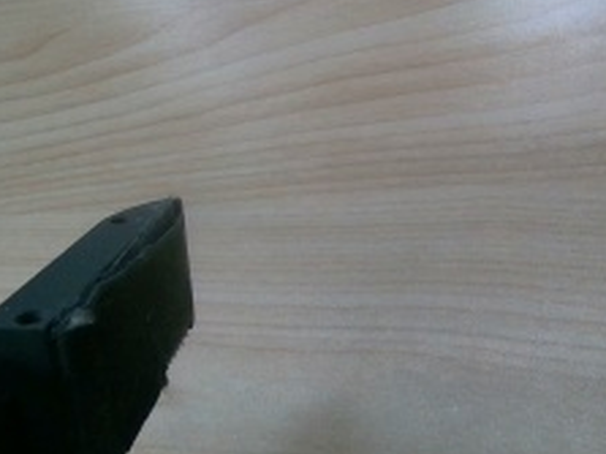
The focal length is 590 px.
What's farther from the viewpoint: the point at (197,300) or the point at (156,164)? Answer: Looks like the point at (156,164).
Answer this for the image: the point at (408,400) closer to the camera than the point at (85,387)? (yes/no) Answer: No
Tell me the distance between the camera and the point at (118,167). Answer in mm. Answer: Close to 180 mm.
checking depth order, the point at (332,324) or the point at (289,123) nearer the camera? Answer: It's the point at (332,324).
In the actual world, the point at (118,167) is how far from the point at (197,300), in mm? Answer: About 58 mm, straight-line.
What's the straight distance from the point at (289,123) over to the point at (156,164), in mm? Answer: Around 40 mm.
